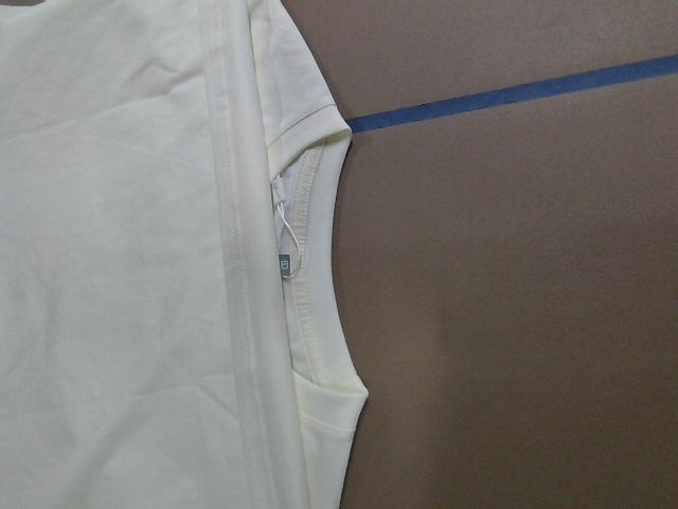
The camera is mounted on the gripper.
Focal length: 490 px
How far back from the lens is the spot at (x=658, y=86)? 26.1 cm
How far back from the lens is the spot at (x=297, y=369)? 30.7 cm
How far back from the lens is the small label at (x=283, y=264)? 31.5 cm
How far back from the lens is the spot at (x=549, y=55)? 28.1 cm
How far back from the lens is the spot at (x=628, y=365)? 25.3 cm
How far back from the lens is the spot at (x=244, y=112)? 33.6 cm
